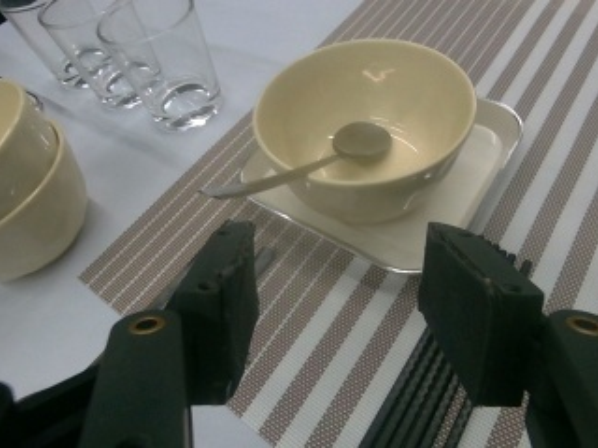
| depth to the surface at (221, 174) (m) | 0.307 |
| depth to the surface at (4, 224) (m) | 0.224 |
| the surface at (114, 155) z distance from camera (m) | 0.342 |
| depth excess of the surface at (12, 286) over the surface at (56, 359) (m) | 0.037 |
